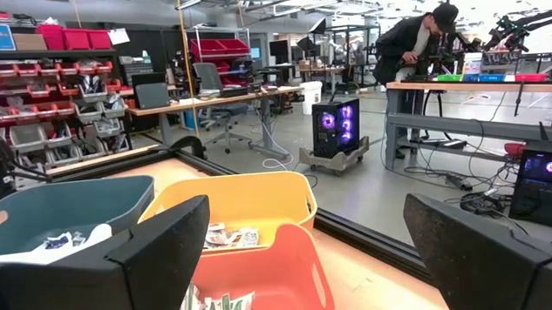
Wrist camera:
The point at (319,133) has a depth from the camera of 2.336 meters.
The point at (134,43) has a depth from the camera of 3.373 meters.
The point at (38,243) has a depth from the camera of 0.428 meters.
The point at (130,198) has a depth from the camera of 0.460 meters.
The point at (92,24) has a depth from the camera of 3.178 meters.
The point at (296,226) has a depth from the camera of 0.293 meters.
